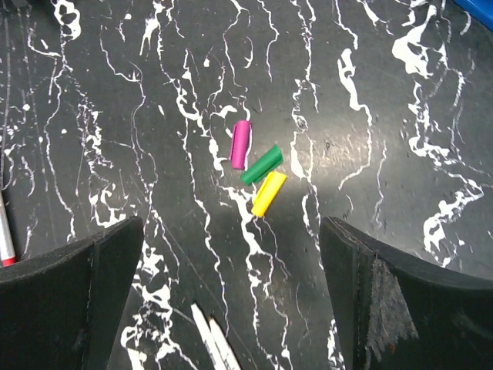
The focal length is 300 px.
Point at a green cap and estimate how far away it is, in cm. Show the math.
Location: (271, 159)
Endpoints: (245, 183), (280, 151)
Size in the image = sqrt((280 - 245)^2 + (183 - 151)^2) = 47 px
Actual size ≈ 4.0 cm
Distance = focal length * actual size / size in the image = 300 * 4.0 / 47 = 25.5 cm
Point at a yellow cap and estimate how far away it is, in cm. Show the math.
Location: (274, 180)
Endpoints: (254, 213), (279, 173)
Size in the image = sqrt((279 - 254)^2 + (213 - 173)^2) = 47 px
Actual size ≈ 4.1 cm
Distance = focal length * actual size / size in the image = 300 * 4.1 / 47 = 26.2 cm
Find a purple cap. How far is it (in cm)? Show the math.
Location: (240, 142)
Endpoints: (236, 168), (243, 120)
Size in the image = sqrt((243 - 236)^2 + (168 - 120)^2) = 49 px
Actual size ≈ 4.1 cm
Distance = focal length * actual size / size in the image = 300 * 4.1 / 49 = 25.1 cm
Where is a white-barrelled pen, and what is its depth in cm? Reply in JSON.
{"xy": [201, 323], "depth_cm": 27.1}
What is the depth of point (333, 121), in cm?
25.7
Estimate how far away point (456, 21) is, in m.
0.242
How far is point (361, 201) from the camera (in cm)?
25.4
